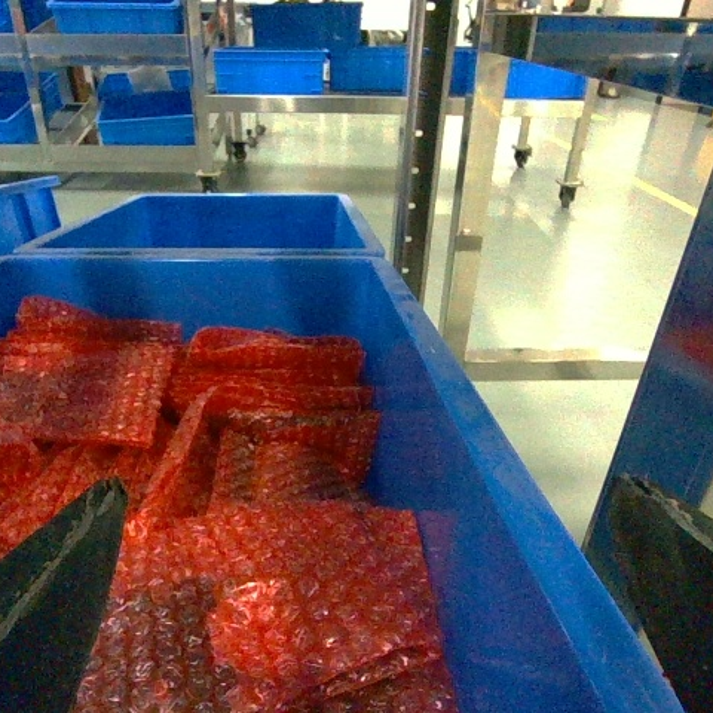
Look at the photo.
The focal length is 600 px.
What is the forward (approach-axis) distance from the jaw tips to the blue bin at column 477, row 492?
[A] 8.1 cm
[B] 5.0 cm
[A]
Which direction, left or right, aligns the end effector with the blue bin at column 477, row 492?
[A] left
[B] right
[B]
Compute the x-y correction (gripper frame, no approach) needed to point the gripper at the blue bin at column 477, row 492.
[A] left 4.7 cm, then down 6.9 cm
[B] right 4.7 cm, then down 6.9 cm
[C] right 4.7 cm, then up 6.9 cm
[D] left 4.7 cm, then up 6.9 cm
[B]
